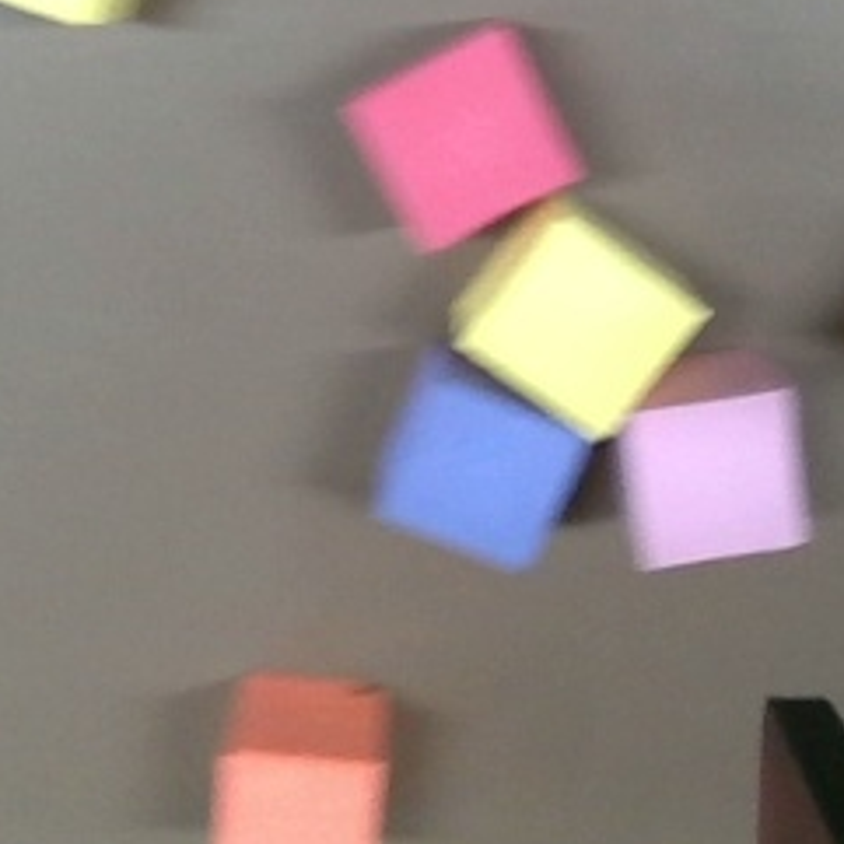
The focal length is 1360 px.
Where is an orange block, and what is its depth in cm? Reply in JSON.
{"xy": [306, 782], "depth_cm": 53.1}
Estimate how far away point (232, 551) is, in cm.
57.1
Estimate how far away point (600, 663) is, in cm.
58.6
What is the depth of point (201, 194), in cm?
53.6
